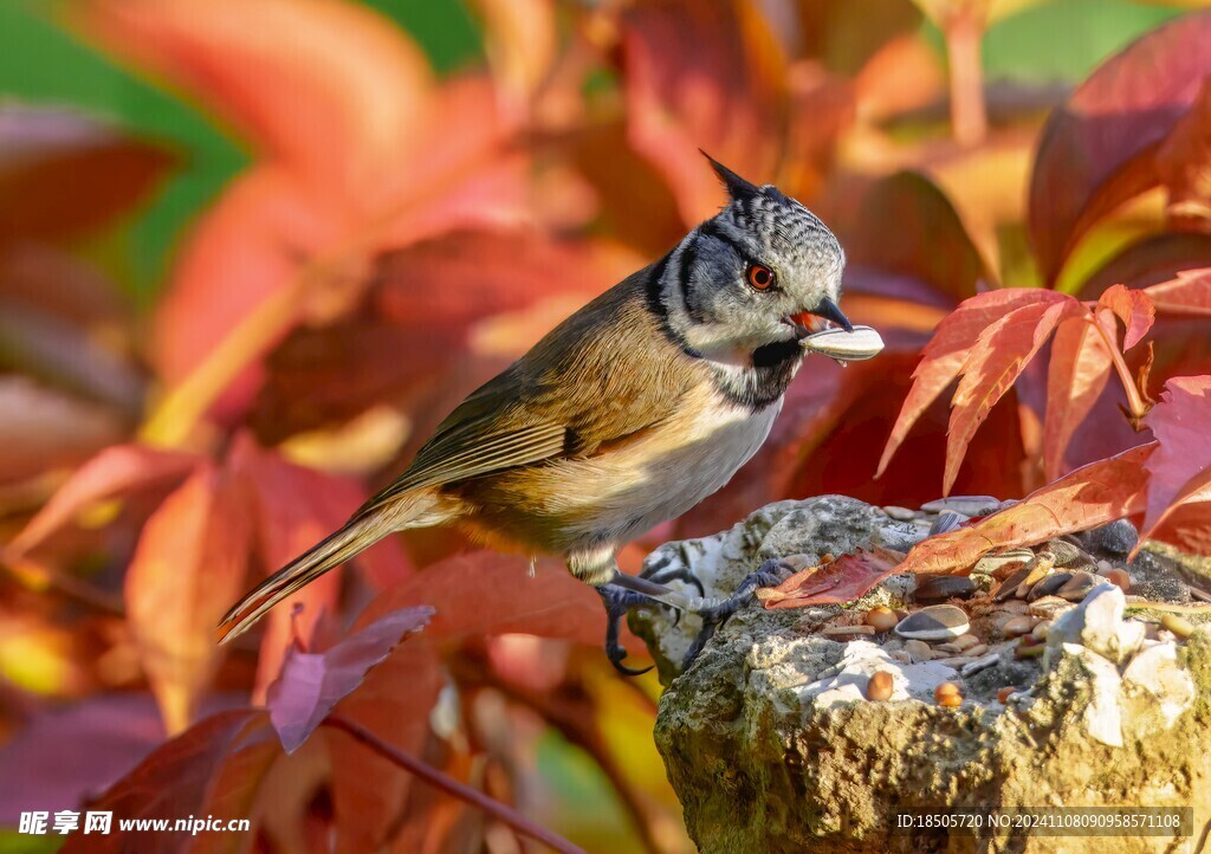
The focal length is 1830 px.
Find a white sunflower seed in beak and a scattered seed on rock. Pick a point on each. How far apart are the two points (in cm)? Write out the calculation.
White sunflower seed in beak: pixel (846, 343), depth ~ 28.1 cm
Scattered seed on rock: pixel (964, 505), depth ~ 28.7 cm
Gap across the image ~ 3.2 cm
Depth gap = 28.7 - 28.1 = 0.6 cm
Straight-line distance = sqrt(gap across the image**2 + depth gap**2) = sqrt(3.2**2 + 0.6**2) = 3.3 cm
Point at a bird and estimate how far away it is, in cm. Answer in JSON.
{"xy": [616, 413], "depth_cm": 31.4}
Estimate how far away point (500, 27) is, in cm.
33.7
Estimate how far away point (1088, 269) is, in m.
0.316
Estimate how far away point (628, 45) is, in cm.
32.9
